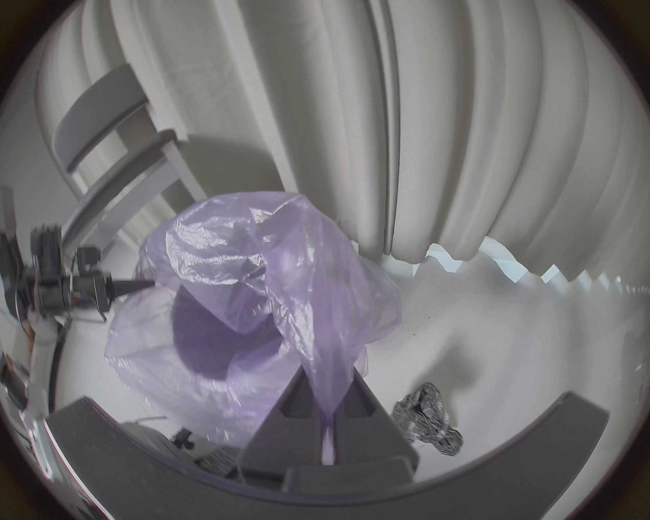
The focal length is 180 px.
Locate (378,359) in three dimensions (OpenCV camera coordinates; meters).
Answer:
(0.115, 0.208, 0.329)

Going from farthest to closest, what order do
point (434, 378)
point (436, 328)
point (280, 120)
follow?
point (436, 328) > point (434, 378) > point (280, 120)

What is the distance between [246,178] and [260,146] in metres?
0.088

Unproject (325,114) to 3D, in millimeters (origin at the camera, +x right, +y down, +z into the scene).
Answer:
(2, -245, 241)

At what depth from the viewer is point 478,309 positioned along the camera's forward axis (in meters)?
0.331

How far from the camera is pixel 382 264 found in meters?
0.465

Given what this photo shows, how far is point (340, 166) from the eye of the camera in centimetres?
30.9

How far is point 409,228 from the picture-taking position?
34.1 cm

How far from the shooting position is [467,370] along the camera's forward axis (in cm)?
26.3

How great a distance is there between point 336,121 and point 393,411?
47.6 centimetres

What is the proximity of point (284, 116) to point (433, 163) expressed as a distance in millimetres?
248

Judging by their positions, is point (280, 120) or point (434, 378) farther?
point (434, 378)

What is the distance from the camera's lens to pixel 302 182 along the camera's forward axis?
328 millimetres

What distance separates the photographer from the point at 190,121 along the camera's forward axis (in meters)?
0.248

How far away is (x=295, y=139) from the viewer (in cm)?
26.5

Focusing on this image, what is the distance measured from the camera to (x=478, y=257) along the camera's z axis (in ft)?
1.353

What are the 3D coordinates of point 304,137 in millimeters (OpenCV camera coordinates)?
(-35, -215, 269)

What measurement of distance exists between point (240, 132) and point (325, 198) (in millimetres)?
248

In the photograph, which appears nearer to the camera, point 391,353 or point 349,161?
point 349,161

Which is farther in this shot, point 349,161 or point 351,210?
point 351,210

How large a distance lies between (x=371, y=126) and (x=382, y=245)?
269 mm

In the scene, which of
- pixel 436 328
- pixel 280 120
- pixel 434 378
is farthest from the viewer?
pixel 436 328

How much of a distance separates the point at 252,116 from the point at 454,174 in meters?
0.435
